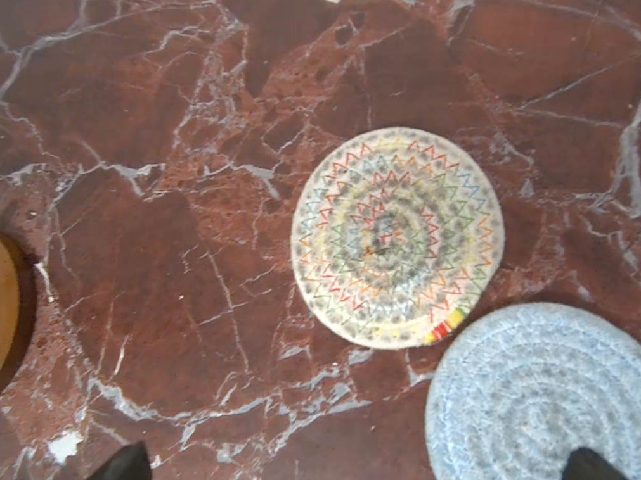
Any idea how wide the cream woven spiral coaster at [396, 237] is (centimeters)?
10.4cm.

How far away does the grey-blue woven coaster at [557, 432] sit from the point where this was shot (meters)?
0.184m.

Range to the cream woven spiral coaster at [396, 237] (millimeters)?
217mm.

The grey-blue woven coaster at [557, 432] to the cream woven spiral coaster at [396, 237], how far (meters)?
0.107m.

